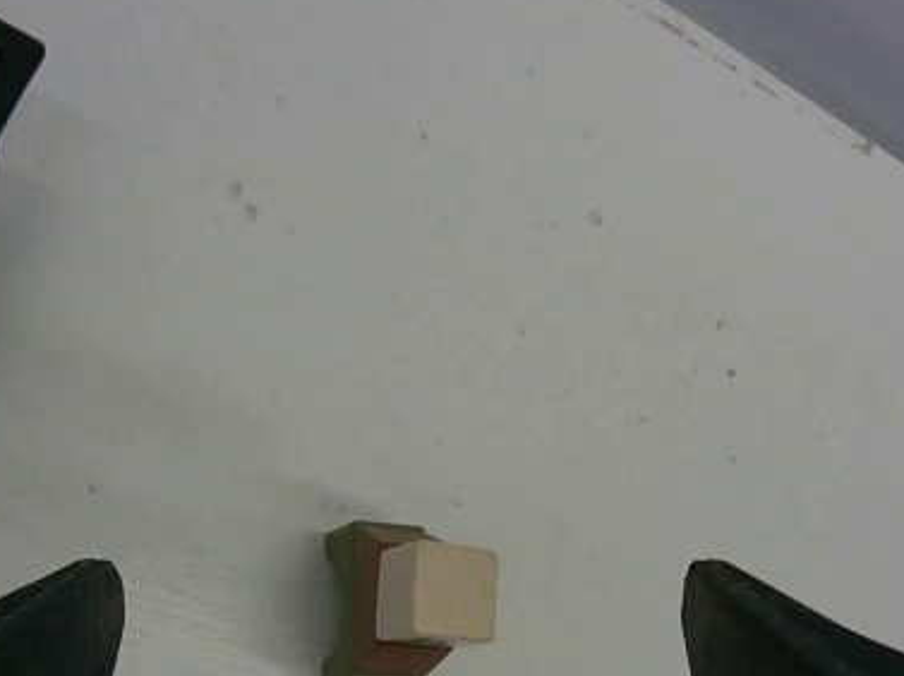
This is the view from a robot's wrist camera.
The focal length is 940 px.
(1) How wide should I open the fingers to get around the cube at x=437, y=590? I need it in millimetres. Reply in plain English.
Solution: Something like 38 millimeters.
(2) I want to know how far the cube at x=437, y=590 is from the camera. I need it in millimetres. Reply in plain English.
Solution: Looks like 294 millimeters.
